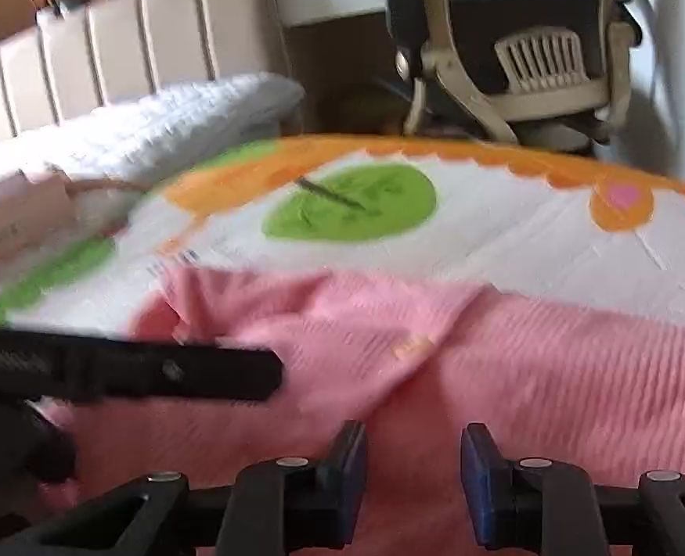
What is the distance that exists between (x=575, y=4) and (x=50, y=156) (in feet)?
3.78

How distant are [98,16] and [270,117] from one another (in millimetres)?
787

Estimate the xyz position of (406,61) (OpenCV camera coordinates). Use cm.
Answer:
(11.0, -39.7, 102.3)

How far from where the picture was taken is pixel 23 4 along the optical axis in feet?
6.54

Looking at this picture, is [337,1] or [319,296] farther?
[337,1]

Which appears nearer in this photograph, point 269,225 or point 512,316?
point 512,316

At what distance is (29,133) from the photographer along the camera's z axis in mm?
1729

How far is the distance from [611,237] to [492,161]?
162 millimetres

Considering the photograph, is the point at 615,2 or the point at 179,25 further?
the point at 179,25

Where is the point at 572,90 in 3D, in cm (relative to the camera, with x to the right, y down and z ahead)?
(45.1, -38.3, 107.4)

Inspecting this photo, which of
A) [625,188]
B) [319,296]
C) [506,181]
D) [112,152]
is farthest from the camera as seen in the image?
[112,152]

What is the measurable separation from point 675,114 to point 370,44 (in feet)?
3.02

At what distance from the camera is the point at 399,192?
46.2 cm

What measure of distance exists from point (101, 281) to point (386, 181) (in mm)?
259

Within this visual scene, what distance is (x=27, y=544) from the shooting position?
64 millimetres

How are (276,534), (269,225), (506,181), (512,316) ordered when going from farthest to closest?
(269,225) > (506,181) > (512,316) > (276,534)

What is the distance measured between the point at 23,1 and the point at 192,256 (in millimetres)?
2253

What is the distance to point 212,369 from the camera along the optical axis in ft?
0.58

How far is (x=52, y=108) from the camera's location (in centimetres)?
169.0

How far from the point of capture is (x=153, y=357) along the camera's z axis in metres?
0.17

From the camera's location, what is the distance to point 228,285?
1.010 feet

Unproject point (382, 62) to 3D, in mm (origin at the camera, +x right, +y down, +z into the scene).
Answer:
(109, -653, 1695)

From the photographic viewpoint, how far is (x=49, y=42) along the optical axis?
5.239 ft
